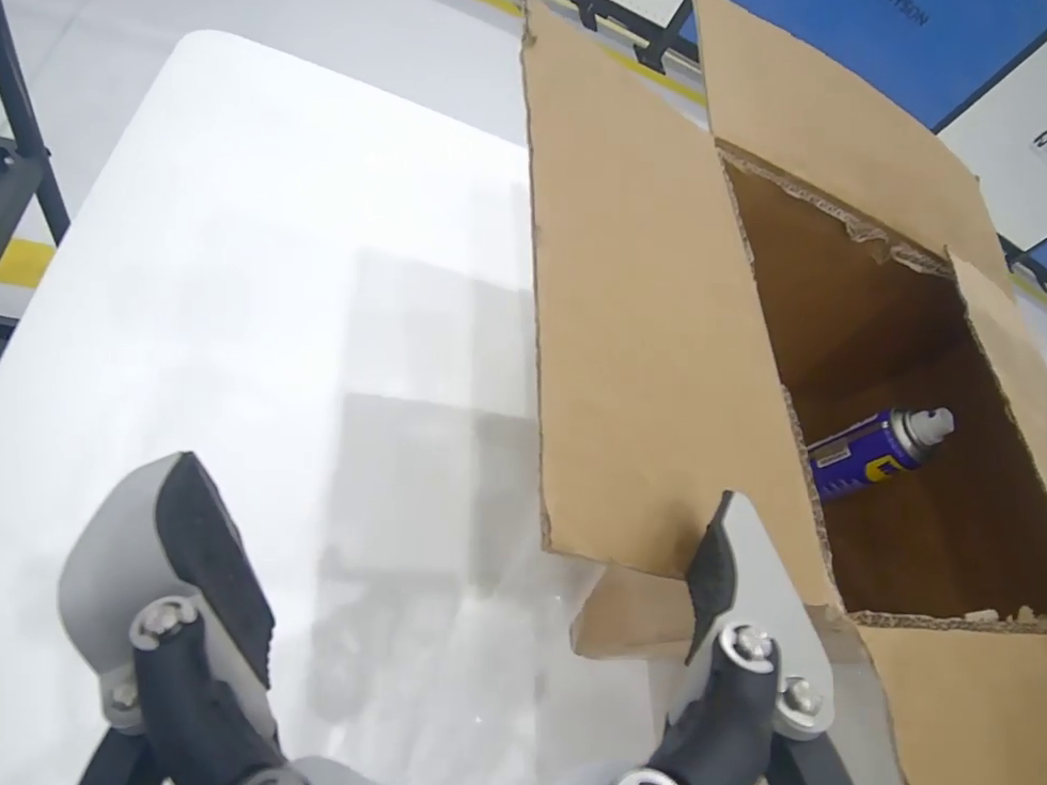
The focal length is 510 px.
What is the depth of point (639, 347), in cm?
15.0
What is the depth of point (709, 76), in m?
0.249
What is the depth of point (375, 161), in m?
0.381
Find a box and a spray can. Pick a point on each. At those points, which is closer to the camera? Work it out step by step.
Box: pixel (678, 322), depth ≈ 16.3 cm
Spray can: pixel (888, 443), depth ≈ 32.5 cm
Depths: 16.3 < 32.5
Answer: box
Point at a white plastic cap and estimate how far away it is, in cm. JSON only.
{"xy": [931, 427], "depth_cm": 31.3}
